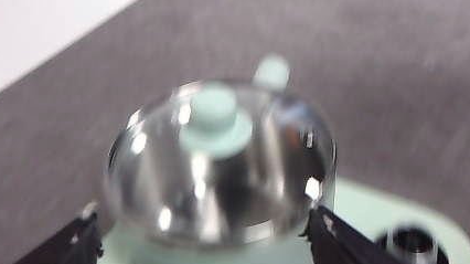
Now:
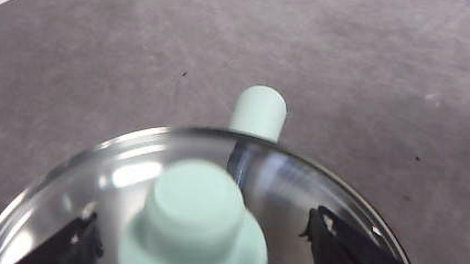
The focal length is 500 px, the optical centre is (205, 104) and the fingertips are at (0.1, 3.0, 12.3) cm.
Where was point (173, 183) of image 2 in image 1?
[203, 99]
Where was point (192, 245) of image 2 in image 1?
[212, 122]
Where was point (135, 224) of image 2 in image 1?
[187, 123]
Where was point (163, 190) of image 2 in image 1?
[198, 102]
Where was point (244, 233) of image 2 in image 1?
[239, 116]
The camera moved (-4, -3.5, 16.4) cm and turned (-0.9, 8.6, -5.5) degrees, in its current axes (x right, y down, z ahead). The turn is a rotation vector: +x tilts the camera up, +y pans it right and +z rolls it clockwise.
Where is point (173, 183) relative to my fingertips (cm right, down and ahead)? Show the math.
In image 1: (203, 99)
Lens distortion: small
Without the rotation = (203, 99) rotated by (0.9, -8.6, 5.5) degrees = (128, 87)
Parallax in y = 87 - 183 = -96 px
Pixels from centre = 87 - 104 = -17 px
Depth = (focal length × move down - pixels from centre × move ahead) / parallax = (500 × (-3.5) - (-17) × 16.4) / (-96) = (-1750 - (-278.8)) / (-96) = -1471.2 / (-96) = 15.3 cm
Right of the camera = (x - centre x) × depth / focal length = (173 - 205) × 15.3 / 500 = -1.0 cm
Down from the camera = (y - centre y) × depth / focal length = (183 - 104) × 15.3 / 500 = 2.4 cm
From the fingertips = (right, down, depth) - fingertips = (-1.0, 2.4, 15.3) - (0.1, 3.0, 12.3) = (-1.1, -0.6, 3.0) cm
Would the fingertips close on that exact spot? no
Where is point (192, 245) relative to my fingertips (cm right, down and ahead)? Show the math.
In image 1: (212, 122)
Lens distortion: small
Without the rotation = (212, 122) rotated by (0.9, -8.6, 5.5) degrees = (135, 111)
Parallax in y = 111 - 245 = -134 px
Pixels from centre = 111 - 104 = 7 px
Depth = (focal length × move down - pixels from centre × move ahead) / parallax = (500 × (-3.5) - 7 × 16.4) / (-134) = (-1750 - 114.8) / (-134) = -1864.8 / (-134) = 13.9 cm
Right of the camera = (x - centre x) × depth / focal length = (192 - 205) × 13.9 / 500 = -0.4 cm
Down from the camera = (y - centre y) × depth / focal length = (245 - 104) × 13.9 / 500 = 3.9 cm
From the fingertips = (right, down, depth) - fingertips = (-0.4, 3.9, 13.9) - (0.1, 3.0, 12.3) = (-0.5, 0.9, 1.6) cm
Would the fingertips close on that exact spot? maybe
